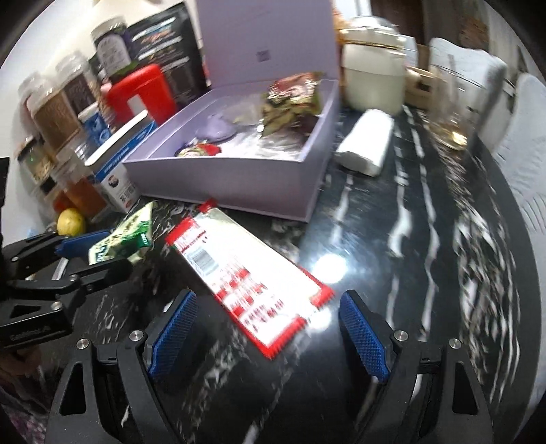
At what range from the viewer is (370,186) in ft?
0.586

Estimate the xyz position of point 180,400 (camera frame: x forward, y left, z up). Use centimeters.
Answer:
(10.0, 6.1, -11.5)

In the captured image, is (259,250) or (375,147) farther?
(375,147)

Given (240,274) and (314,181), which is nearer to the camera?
(240,274)

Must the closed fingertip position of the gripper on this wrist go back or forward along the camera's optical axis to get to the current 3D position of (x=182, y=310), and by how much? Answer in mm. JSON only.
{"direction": "back", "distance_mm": 34}

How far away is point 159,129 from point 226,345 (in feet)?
0.910

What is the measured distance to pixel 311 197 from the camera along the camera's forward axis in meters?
0.167

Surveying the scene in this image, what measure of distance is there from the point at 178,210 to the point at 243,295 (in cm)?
12.8

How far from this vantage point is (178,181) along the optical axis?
18.8cm

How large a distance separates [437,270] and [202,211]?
8.06 inches

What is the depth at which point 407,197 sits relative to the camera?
0.535ft

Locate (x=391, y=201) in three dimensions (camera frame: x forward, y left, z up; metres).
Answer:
(0.164, -0.110, 0.028)

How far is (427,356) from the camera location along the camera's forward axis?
0.056 meters

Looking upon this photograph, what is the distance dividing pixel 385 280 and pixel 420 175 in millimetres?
135

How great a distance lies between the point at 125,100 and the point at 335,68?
305mm

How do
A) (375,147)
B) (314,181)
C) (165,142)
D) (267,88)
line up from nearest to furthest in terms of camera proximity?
1. (314,181)
2. (375,147)
3. (165,142)
4. (267,88)

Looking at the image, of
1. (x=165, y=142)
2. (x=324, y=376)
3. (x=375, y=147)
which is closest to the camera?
(x=324, y=376)

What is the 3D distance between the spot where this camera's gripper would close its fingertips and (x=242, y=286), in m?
0.020

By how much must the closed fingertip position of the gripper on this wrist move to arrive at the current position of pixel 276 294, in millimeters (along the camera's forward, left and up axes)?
(1, -4, -2)

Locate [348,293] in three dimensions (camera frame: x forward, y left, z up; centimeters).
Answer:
(10.9, -4.5, -3.4)

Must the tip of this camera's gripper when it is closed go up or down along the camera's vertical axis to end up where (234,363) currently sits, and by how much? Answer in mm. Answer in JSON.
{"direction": "down", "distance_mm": 47}

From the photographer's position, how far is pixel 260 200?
0.554ft

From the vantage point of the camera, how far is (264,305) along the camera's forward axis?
0.127 m

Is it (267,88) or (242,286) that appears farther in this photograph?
(267,88)

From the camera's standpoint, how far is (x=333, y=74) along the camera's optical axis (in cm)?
22.6

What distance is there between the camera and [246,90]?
29.2 cm

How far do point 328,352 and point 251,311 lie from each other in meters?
0.055
